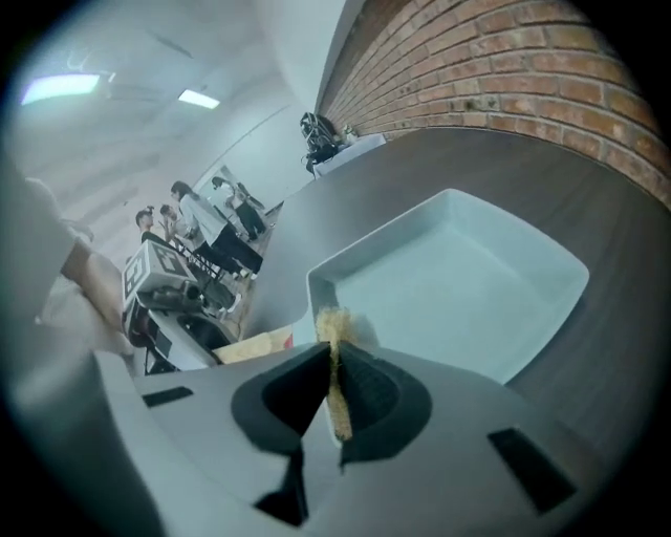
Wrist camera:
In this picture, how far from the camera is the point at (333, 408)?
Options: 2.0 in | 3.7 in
3.7 in
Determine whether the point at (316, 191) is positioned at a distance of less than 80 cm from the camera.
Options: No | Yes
Yes
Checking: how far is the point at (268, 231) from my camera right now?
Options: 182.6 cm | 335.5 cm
335.5 cm
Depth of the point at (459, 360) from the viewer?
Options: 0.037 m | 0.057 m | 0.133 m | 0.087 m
0.087 m
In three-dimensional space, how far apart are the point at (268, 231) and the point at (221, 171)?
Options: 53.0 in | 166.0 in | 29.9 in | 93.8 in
93.8 in
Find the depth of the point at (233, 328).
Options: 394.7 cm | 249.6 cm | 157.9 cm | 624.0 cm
157.9 cm
